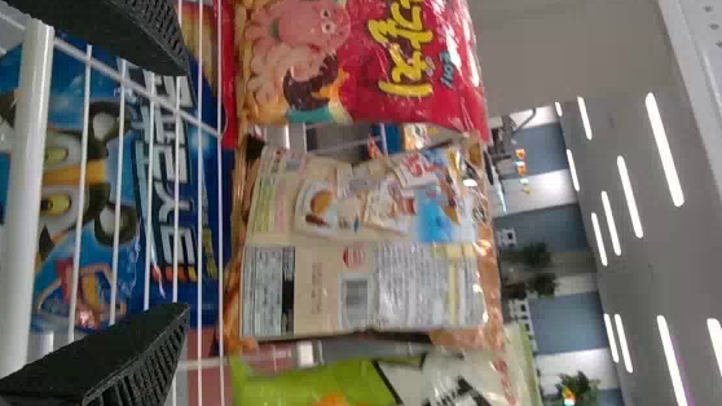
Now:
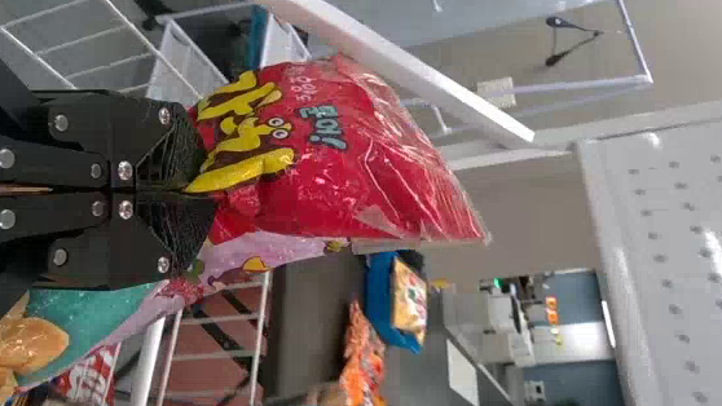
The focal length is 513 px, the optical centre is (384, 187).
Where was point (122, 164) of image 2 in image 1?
moved
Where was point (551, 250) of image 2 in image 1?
[537, 87]
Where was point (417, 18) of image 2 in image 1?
out of view
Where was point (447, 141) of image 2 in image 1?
out of view
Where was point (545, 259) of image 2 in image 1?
[531, 97]
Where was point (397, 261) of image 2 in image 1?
hidden
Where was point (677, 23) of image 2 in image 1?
out of view
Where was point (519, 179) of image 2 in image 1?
[510, 16]
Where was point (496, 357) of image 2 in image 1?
hidden
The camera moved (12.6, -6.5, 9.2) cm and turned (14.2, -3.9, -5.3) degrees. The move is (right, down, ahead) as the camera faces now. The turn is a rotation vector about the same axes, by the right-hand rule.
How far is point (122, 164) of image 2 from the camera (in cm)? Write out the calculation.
Same point in image 1: it moved, so can't triangulate
Depth ≈ 13.5 cm
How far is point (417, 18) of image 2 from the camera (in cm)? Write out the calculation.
Same point in image 1: out of view, so can't triangulate
Depth ≈ 193.1 cm
